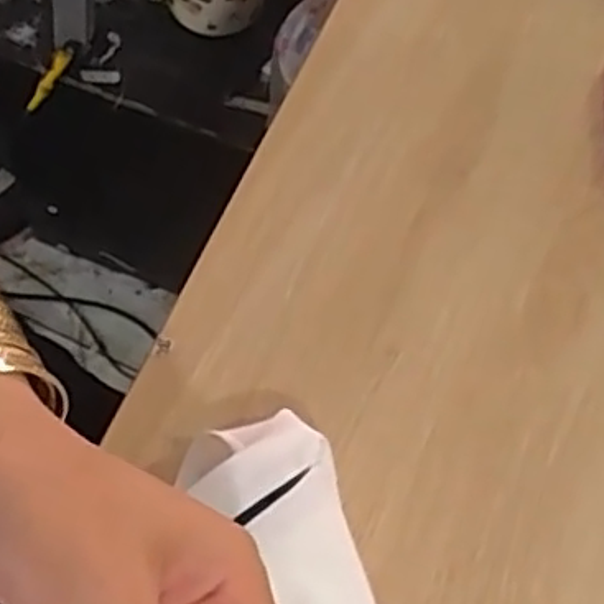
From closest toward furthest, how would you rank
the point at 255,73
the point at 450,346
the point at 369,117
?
the point at 450,346
the point at 369,117
the point at 255,73

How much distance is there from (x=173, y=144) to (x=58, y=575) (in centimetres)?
71.5

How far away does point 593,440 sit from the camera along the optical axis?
0.436 meters

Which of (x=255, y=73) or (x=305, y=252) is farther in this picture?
(x=255, y=73)

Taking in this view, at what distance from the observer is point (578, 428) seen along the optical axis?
1.433ft

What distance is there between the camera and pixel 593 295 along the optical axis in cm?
46.4

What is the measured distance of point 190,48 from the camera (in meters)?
0.909

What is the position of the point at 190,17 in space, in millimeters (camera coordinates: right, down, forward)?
(-112, -283, 900)

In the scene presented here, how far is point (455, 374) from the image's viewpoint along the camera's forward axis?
0.435 metres

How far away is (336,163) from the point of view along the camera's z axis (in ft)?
1.567

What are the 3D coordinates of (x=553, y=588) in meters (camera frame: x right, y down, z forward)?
(0.107, 0.123, 0.409)

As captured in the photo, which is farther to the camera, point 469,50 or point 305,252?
point 469,50

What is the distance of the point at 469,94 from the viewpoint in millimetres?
498

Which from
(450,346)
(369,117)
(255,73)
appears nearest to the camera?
(450,346)

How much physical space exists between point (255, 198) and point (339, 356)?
0.094 metres

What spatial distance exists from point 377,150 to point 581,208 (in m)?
0.108

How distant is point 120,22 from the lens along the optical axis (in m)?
0.905

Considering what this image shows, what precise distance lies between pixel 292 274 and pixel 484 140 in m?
0.127

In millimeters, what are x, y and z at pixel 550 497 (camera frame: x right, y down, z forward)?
(109, 87, 421)

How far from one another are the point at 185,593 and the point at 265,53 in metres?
0.745

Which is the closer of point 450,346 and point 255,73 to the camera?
point 450,346

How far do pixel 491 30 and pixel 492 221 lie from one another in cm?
11.6

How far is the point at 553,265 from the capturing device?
1.541ft
